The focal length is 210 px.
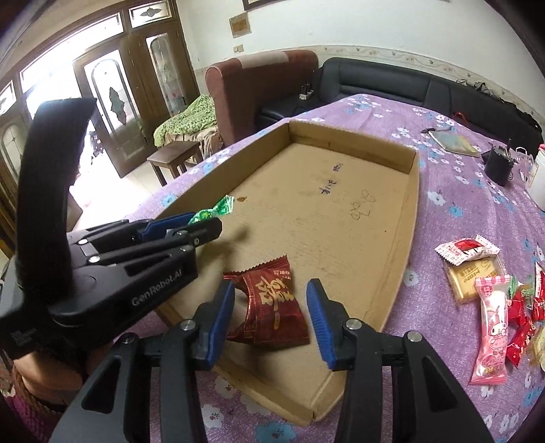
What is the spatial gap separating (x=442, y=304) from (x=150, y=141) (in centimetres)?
326.8

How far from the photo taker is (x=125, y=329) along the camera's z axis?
64mm

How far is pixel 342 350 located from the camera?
6.4cm

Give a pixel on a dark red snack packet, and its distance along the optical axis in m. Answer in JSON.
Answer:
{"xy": [272, 303], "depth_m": 0.122}

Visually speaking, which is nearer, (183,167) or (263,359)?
(263,359)

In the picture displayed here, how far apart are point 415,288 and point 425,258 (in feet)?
0.116

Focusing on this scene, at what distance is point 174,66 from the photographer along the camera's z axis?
209.3 centimetres

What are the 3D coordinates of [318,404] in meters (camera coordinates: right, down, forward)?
(0.030, 0.108, 0.093)

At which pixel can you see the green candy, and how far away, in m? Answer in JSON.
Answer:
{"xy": [218, 208], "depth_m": 0.184}

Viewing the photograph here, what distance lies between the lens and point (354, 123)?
360 millimetres

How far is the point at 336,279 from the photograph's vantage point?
156mm

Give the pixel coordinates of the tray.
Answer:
(413, 190)

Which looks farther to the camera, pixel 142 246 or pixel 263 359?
pixel 263 359

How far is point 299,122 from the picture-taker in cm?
29.3

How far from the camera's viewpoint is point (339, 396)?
0.076 metres

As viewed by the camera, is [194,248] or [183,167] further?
[183,167]

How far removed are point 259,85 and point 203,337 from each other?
1.435 meters

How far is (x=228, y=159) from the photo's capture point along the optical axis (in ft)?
0.795

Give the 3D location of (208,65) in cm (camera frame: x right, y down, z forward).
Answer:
(-87.8, -230.2, 217.4)

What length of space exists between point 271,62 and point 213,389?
1563 millimetres
